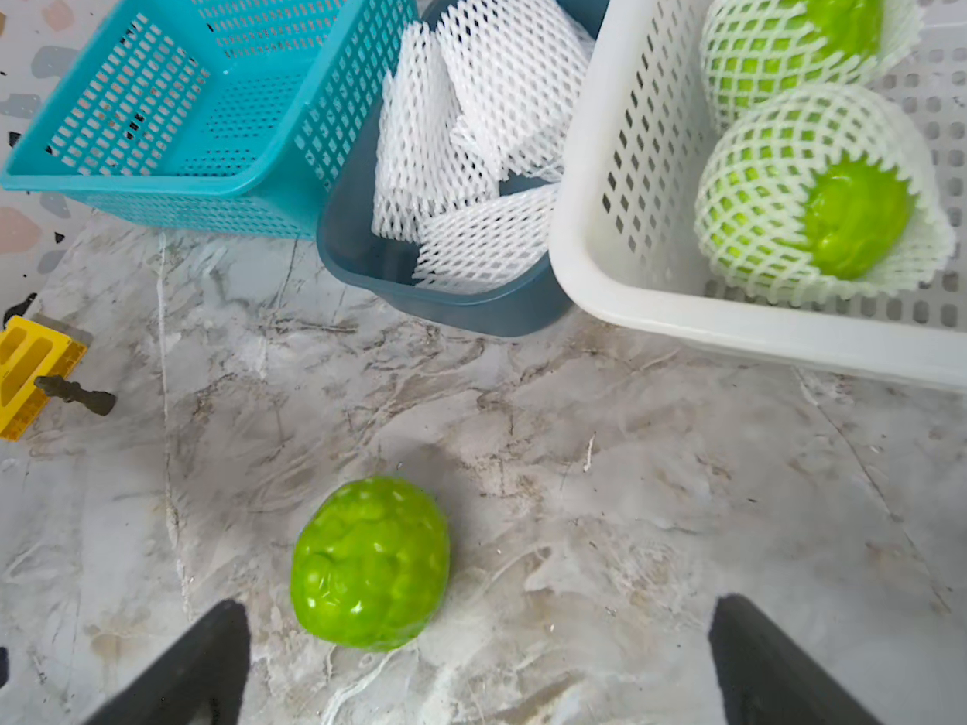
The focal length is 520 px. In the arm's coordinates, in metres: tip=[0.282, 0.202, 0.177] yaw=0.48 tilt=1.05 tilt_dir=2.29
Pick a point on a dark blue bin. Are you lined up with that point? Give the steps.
Dark blue bin: at (536, 310)
Spot straight below the gripper: (629, 648)
Gap right in the image ≈ -0.023 m
Gap up in the image ≈ 0.142 m
Image right, in the arm's axes = (cos(yaw), sin(yaw)) = (cos(0.48), sin(0.48)) = (0.887, 0.462)
Image up, in the arm's axes = (-sin(yaw), cos(yaw)) = (-0.462, 0.887)
Move = gap right · image right + gap up · image up = -0.023 · (0.887, 0.462) + 0.142 · (-0.462, 0.887) = (-0.086, 0.115) m
Goal = tip + move = (0.282, 0.202) + (-0.086, 0.115) = (0.196, 0.317) m
Length of the move = √((-0.086)² + 0.115²) = 0.144 m
Lined up (within 0.02 m)? 0.144 ≥ 0.02, so no
